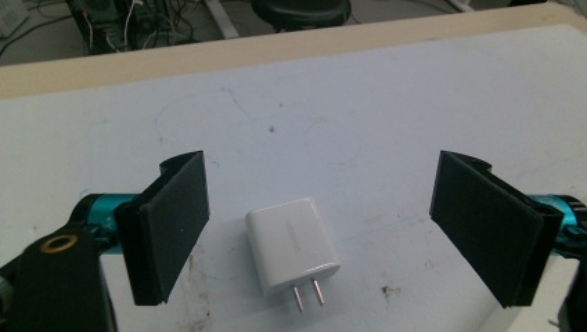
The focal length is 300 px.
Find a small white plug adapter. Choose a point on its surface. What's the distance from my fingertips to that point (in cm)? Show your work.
Where the fingertips would meet: pixel (319, 185), depth ≈ 11.4 cm
Small white plug adapter: pixel (292, 245), depth ≈ 17.8 cm
Ahead = object depth - fingertip depth = 17.8 - 11.4 = 6.4 cm
Right of the fingertips ≈ -1.0 cm
Down from the fingertips ≈ 4.0 cm
Straight-line distance = √(ahead² + right² + down²) = √(6.4² + (-1.0)² + 4.0²) = 7.6 cm
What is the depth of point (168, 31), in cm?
128.4
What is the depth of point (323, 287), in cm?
19.2
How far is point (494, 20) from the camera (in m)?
0.43
